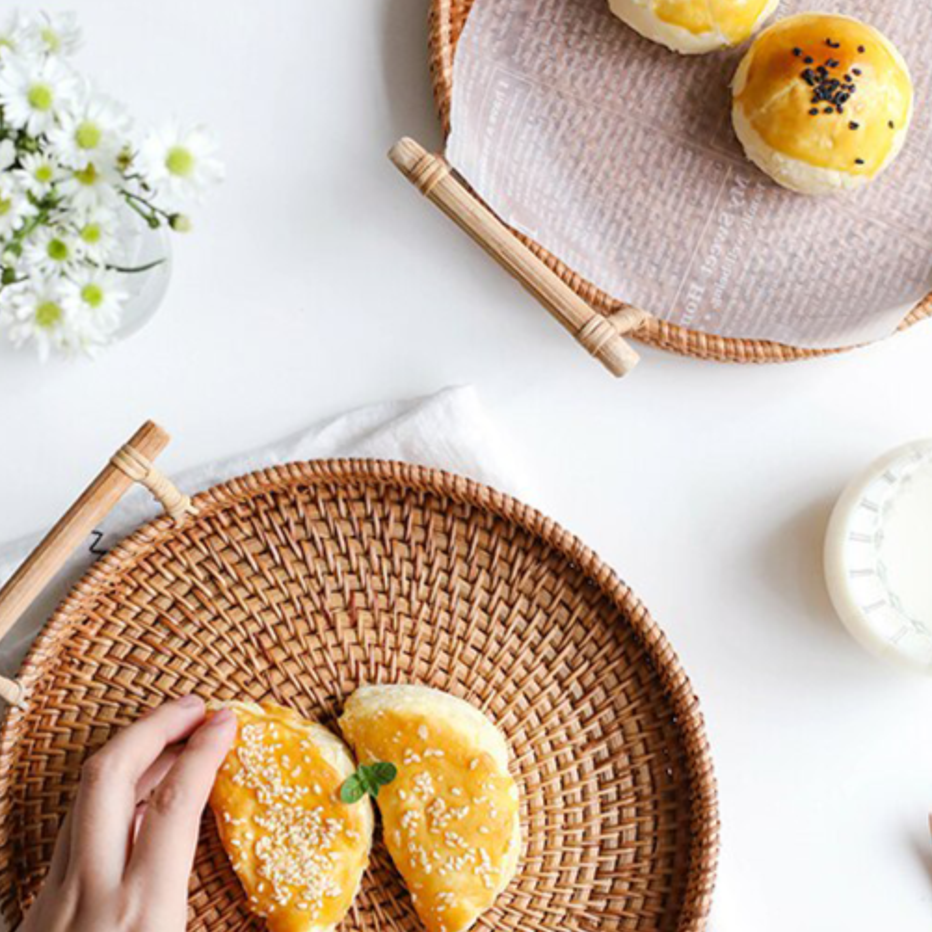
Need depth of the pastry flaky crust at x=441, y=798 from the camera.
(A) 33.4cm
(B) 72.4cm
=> B
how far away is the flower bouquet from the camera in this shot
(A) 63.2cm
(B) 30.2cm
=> A
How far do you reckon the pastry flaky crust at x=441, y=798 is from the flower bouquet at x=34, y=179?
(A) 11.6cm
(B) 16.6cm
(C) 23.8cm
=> C
